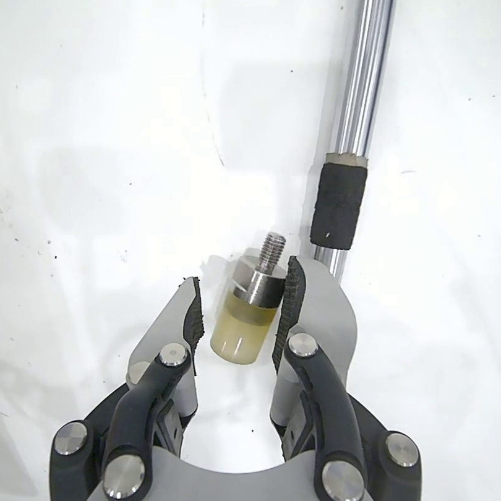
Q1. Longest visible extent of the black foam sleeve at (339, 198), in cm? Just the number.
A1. 3.3

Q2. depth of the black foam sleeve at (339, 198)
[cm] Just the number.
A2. 11.6

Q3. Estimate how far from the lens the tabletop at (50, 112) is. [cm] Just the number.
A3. 13.1

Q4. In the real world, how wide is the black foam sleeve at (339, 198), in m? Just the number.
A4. 0.018

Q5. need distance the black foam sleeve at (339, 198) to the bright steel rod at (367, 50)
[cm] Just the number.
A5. 5.5

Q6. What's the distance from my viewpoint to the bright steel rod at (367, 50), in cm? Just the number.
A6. 10.5

